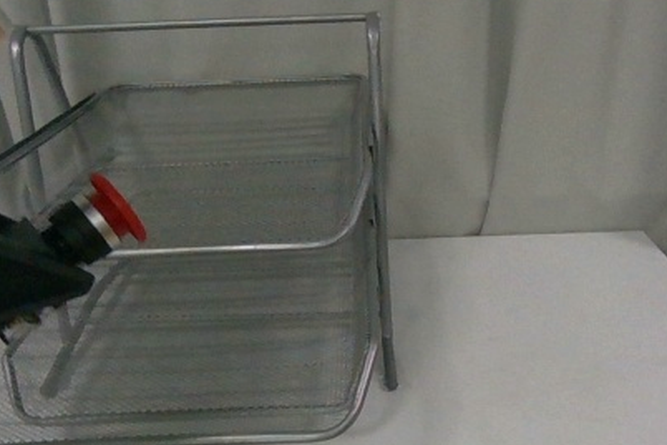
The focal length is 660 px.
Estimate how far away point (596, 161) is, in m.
0.71
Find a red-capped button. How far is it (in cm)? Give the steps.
Pixel: (108, 201)
Endpoints: (89, 179), (141, 241)
Apparent span = sqrt((141 - 89)^2 + (241 - 179)^2) = 81 px
Real span: about 3.7 cm
Distance = focal length * real span / apparent span = 660 * 3.7 / 81 = 30.1 cm
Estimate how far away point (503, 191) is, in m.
0.72
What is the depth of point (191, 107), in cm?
65.5
